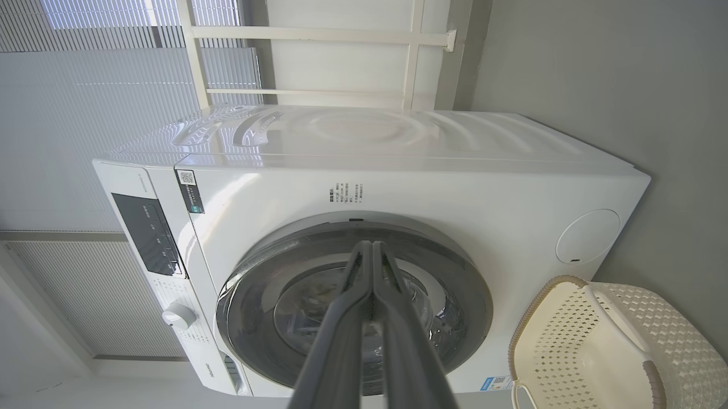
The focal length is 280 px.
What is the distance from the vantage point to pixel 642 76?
420 millimetres

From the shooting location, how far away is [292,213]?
39.2 cm

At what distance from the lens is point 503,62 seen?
848 millimetres

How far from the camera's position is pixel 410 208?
391 millimetres

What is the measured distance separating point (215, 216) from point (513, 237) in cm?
43.4

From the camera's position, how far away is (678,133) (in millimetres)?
368

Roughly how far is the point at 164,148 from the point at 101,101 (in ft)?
3.271

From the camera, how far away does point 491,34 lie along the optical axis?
3.007 feet

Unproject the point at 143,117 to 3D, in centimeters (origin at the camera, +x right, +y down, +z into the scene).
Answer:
(-85.2, -33.1, 106.4)

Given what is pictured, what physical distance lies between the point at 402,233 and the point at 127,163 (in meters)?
0.366

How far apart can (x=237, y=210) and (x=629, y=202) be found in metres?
0.563

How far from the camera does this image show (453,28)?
37.99 inches

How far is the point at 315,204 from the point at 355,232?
76 millimetres

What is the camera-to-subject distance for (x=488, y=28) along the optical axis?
3.070ft

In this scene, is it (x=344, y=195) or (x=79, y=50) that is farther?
(x=79, y=50)

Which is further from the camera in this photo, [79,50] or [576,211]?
[79,50]

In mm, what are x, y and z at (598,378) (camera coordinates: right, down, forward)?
(420, 315, 483)

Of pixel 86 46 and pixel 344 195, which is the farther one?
pixel 86 46

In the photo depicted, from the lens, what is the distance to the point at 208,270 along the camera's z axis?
44.0cm

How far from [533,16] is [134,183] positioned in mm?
929

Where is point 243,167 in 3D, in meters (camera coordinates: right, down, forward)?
(-0.155, -0.045, 0.362)
